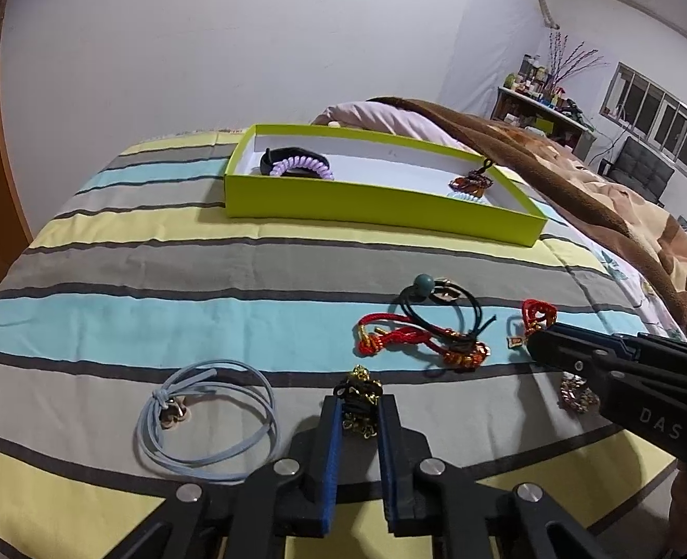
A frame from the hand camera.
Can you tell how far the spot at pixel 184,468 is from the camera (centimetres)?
9.6 centimetres

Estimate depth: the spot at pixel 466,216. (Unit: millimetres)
243 millimetres

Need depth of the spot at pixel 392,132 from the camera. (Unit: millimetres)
597 millimetres

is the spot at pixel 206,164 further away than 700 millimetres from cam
nope

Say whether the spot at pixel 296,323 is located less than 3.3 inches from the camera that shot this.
nope

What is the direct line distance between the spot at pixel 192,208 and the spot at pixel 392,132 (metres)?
0.489 metres

